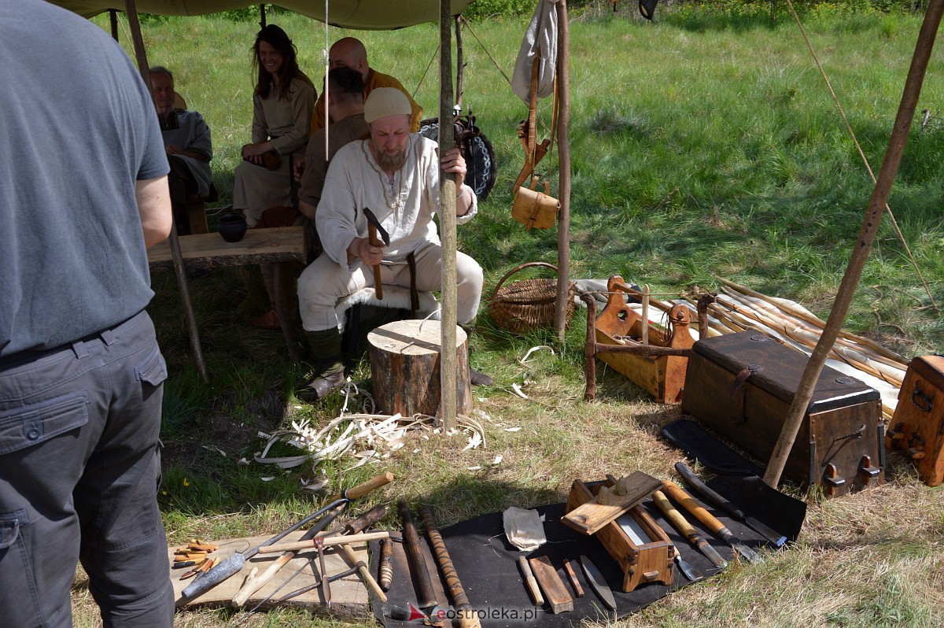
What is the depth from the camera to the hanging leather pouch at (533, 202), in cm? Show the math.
Edges: (536, 175), (536, 228)
Real size across the view ≈ 30.3 cm
Size in pixels = 228 - 175 = 53 px
Focal length ≈ 750 px
Distance from the camera = focal length · real size / size in pixels = 750 · 30.3 / 53 = 428.8 cm
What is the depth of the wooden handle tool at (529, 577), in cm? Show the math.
Edges: (520, 556), (541, 606)
Real size across the view ≈ 18.8 cm
Size in pixels = √((541 - 520)² + (606 - 556)²) = 54 px
Distance from the camera = focal length · real size / size in pixels = 750 · 18.8 / 54 = 261.1 cm
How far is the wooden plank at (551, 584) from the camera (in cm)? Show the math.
Edges: (537, 557), (566, 611)
Real size across the view ≈ 21.2 cm
Size in pixels = √((566 - 537)² + (611 - 557)²) = 61 px
Distance from the camera = focal length · real size / size in pixels = 750 · 21.2 / 61 = 260.7 cm
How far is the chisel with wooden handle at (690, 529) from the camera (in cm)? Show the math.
Edges: (653, 493), (722, 568)
Real size across the view ≈ 38.1 cm
Size in pixels = √((722 - 653)² + (568 - 493)²) = 102 px
Distance from the camera = focal length · real size / size in pixels = 750 · 38.1 / 102 = 280.1 cm
